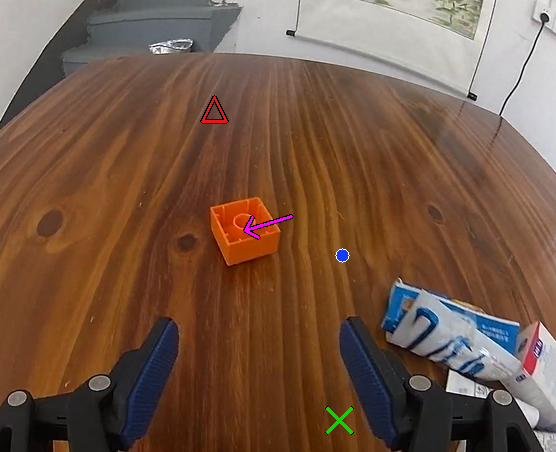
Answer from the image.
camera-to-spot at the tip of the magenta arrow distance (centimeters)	17
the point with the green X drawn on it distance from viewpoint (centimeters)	12
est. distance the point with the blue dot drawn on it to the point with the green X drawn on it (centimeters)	10
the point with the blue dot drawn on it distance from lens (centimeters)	20
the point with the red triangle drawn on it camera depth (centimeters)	33
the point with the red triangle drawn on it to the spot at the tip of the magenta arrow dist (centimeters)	21
